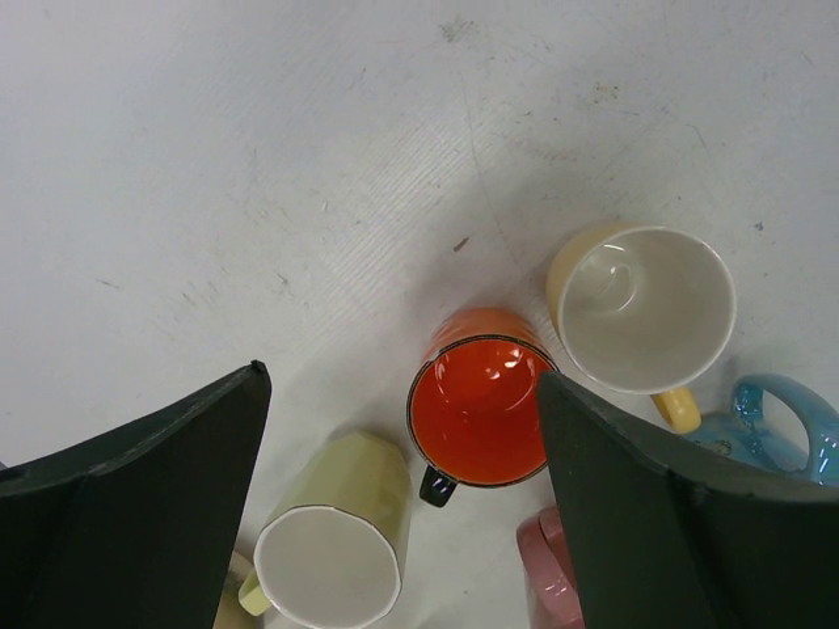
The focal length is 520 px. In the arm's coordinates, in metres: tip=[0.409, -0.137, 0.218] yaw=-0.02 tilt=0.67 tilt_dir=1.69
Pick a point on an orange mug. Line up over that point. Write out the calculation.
Orange mug: pixel (479, 406)
Where the gripper would land: (447, 279)
Offset right in the image ≈ 0.025 m
Offset up in the image ≈ -0.089 m
Image right, in the arm's axes = (cos(yaw), sin(yaw)) = (cos(-0.02), sin(-0.02)) = (1.000, -0.020)
Image up, in the arm's axes = (-sin(yaw), cos(yaw)) = (0.020, 1.000)
Move = offset right × image right + offset up × image up = 0.025 × (1.000, -0.020) + (-0.089) × (0.020, 1.000) = (0.023, -0.089) m
Target = tip + move = (0.409, -0.137) + (0.023, -0.089) = (0.432, -0.226) m
Distance to move = √(0.023² + (-0.089)²) = 0.092 m
Lined up before the move (within 0.02 m)? 0.092 ≥ 0.02, so no
